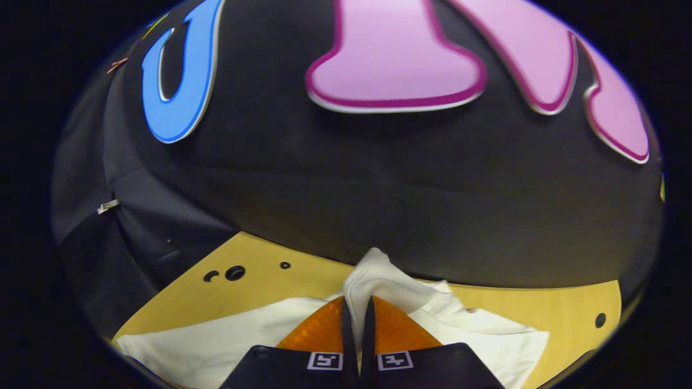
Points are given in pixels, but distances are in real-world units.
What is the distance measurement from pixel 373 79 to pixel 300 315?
35.9cm

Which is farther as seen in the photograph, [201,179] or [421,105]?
[201,179]

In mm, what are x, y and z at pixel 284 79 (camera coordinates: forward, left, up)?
(146, 53, 112)

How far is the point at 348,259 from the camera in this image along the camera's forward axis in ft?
1.222

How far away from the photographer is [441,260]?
0.875ft

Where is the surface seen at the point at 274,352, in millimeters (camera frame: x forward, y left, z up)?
(55, 29, -70)

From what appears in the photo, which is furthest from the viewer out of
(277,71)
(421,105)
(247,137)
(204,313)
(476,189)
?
(204,313)

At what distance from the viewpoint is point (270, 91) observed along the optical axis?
0.159 metres

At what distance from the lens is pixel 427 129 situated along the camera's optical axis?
0.146 meters

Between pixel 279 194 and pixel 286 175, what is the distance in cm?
4.9

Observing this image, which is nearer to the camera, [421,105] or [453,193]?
[421,105]

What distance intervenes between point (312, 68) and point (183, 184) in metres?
0.420

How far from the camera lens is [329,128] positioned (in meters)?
0.170

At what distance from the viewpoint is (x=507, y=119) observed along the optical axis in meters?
0.111

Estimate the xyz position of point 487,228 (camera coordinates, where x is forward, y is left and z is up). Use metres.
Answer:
(0.193, -0.161, -0.042)

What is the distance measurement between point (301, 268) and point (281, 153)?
0.307m

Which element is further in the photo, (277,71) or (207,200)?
(207,200)

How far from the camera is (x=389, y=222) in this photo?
246mm

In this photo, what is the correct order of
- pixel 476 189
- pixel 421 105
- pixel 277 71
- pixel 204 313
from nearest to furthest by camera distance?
1. pixel 421 105
2. pixel 277 71
3. pixel 476 189
4. pixel 204 313

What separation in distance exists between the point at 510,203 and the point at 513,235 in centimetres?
6.0

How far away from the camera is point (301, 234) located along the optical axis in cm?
35.3

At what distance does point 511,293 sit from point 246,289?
52.7cm

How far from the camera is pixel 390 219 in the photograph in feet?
0.785
